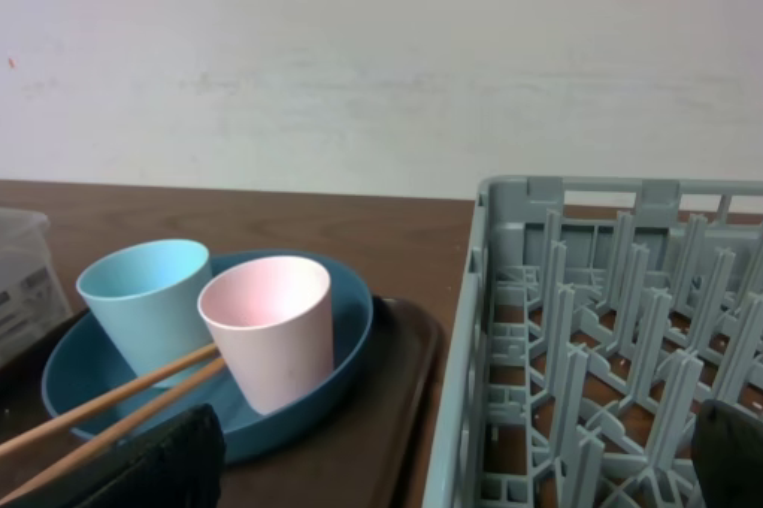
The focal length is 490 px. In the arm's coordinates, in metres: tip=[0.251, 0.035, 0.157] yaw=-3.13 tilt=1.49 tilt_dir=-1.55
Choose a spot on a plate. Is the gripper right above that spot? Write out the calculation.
Plate: pixel (87, 368)
Spot straight below the gripper: below the picture
Error right in the picture ≈ -0.238 m
Error up in the picture ≈ 0.170 m
Picture right, in the arm's axes = (cos(yaw), sin(yaw)) = (cos(-3.13), sin(-3.13)) = (-1.000, -0.012)
Picture up, in the arm's axes = (-sin(yaw), cos(yaw)) = (0.012, -1.000)
Move = error right · picture right + error up · picture up = -0.238 · (-1.000, -0.012) + 0.170 · (0.012, -1.000) = (0.240, -0.167) m
New position = tip + move = (0.251, 0.035) + (0.240, -0.167) = (0.491, -0.132) m
Length of the move = √(0.240² + (-0.167)²) = 0.292 m
Lined up (within 0.02 m)? 0.292 ≥ 0.02, so no
